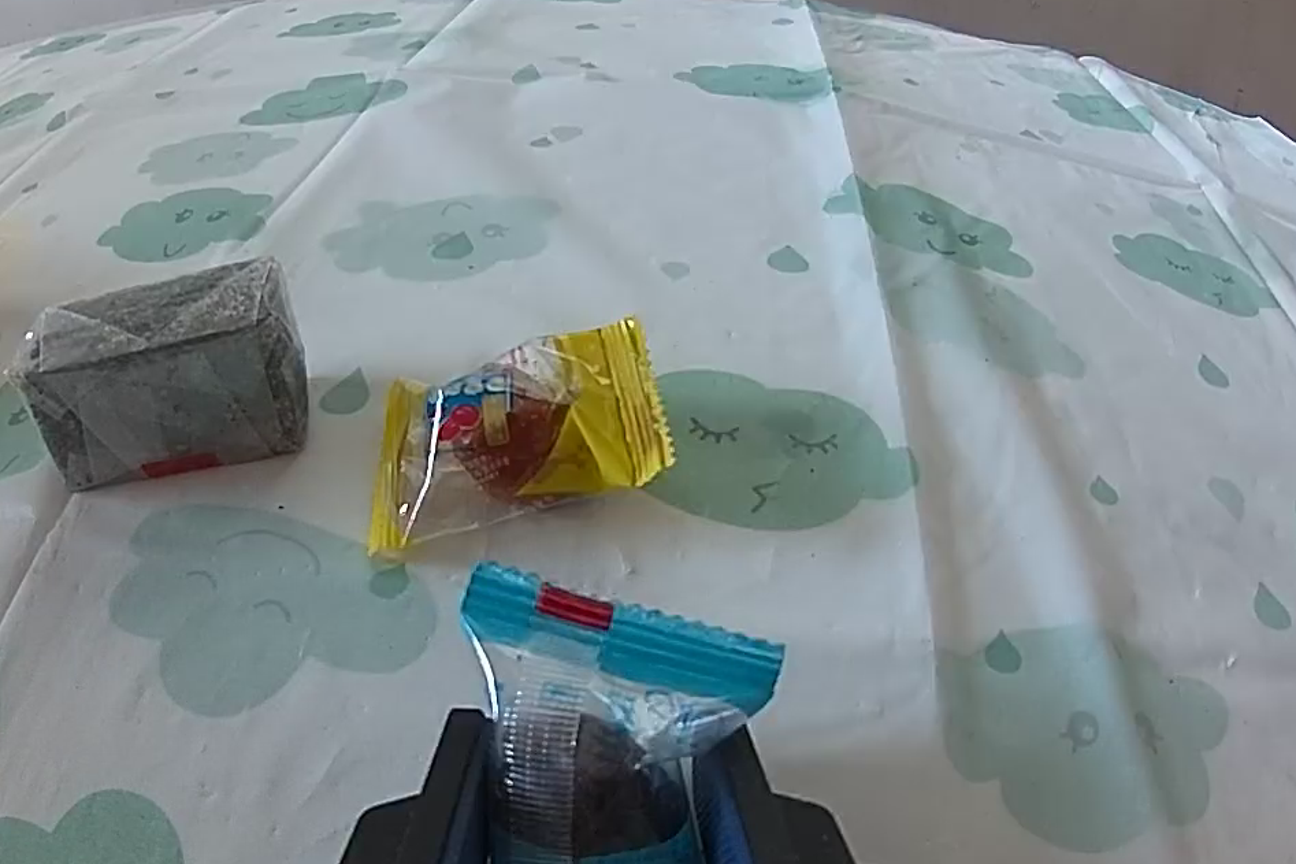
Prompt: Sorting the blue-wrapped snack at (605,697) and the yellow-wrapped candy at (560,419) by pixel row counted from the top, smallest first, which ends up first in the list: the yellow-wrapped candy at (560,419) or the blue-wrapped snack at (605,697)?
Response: the yellow-wrapped candy

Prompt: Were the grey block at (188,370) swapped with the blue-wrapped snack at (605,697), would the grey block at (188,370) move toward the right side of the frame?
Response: yes

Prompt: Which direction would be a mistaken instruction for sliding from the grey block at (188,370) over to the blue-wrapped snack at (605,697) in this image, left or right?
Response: left

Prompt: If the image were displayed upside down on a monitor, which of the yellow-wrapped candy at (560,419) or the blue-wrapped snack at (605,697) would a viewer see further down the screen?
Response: the yellow-wrapped candy

